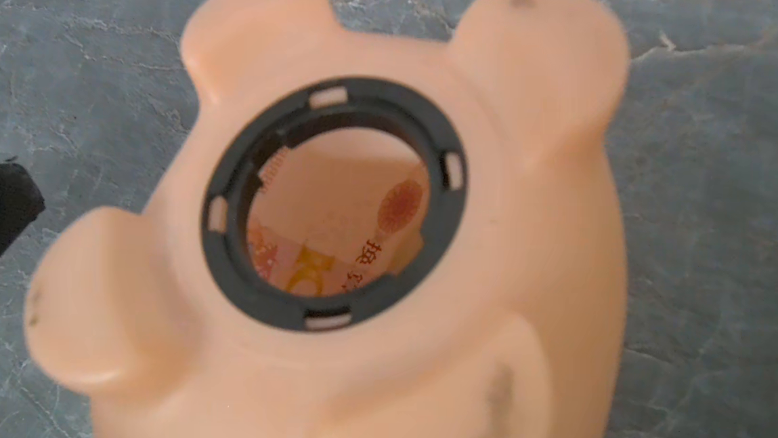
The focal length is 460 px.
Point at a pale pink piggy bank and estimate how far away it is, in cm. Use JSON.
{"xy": [358, 375], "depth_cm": 6.1}
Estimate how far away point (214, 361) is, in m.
0.066
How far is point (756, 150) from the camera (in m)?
0.141
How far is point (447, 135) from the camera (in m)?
0.069
